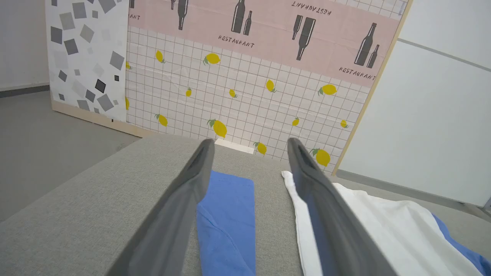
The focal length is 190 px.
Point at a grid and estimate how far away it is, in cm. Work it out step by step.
Position in the image: (258, 114)
Edge pixels: (126, 74), (350, 131)
Size in pixels = √((350 − 126)² + (131 − 74)²) = 231 px
Actual size ≈ 124.9 cm
Depth = focal length × actual size / size in pixels = 190 × 124.9 / 231 = 102.7 cm
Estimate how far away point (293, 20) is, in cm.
83.7
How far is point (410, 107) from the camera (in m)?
1.010
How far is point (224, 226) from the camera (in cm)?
29.4
